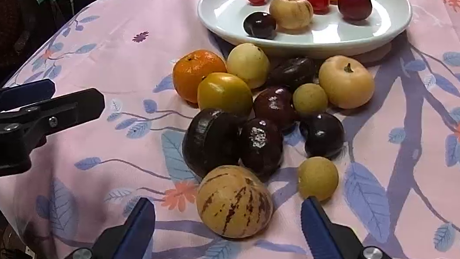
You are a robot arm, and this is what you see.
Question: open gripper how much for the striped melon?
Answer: Around 1.6 inches, I'd say.

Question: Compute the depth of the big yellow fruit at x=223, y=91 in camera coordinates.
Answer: 7.2 inches from the camera.

